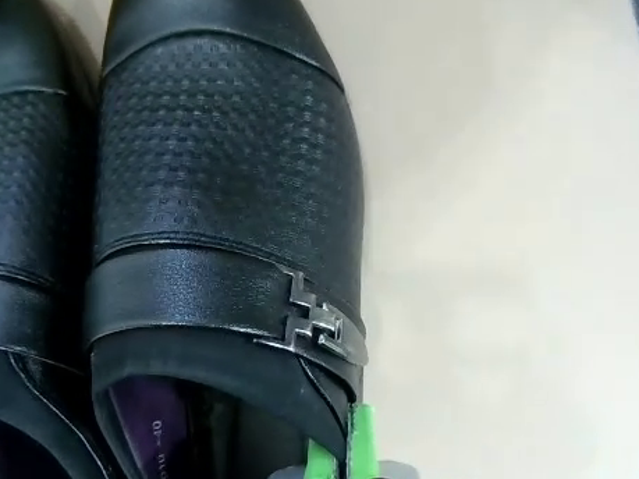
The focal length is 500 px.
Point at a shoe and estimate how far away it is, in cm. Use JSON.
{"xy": [227, 333], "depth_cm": 11.4}
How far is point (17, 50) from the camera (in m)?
0.160
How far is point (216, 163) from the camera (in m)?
0.127
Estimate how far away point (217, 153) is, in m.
0.127
